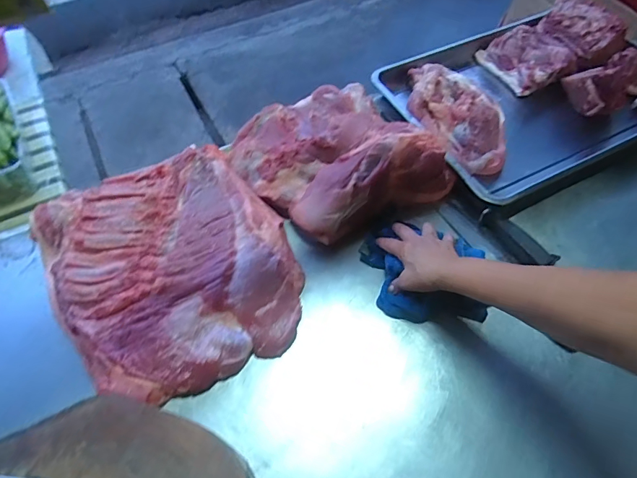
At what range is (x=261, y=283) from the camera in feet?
1.907

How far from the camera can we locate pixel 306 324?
1.985 ft

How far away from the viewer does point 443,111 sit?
29.81 inches

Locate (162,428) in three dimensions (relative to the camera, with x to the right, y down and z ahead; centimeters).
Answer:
(-16.8, 20.4, 43.8)

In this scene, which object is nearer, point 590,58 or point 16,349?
point 16,349

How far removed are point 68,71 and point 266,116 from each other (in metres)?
1.993

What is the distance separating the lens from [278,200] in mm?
655

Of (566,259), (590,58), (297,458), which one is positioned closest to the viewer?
(297,458)

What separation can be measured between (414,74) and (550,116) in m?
0.288

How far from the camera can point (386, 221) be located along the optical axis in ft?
2.234

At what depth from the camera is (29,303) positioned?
0.611m

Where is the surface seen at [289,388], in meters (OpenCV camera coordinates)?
(-0.040, 0.204, 0.557)

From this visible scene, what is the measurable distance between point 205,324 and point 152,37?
7.875 feet

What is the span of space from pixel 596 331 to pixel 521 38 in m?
0.709

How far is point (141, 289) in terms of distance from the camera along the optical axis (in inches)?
22.57

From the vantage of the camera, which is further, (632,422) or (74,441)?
(632,422)

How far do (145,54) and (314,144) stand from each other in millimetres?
2066

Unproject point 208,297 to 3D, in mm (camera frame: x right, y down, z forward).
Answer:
(-155, 83, 573)

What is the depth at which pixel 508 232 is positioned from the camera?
65.0cm

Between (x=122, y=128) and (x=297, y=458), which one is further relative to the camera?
(x=122, y=128)

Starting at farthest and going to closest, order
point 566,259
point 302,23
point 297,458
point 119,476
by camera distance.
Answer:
point 302,23, point 566,259, point 297,458, point 119,476

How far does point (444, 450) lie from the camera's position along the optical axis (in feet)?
1.690

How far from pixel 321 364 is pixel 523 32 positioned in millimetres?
804
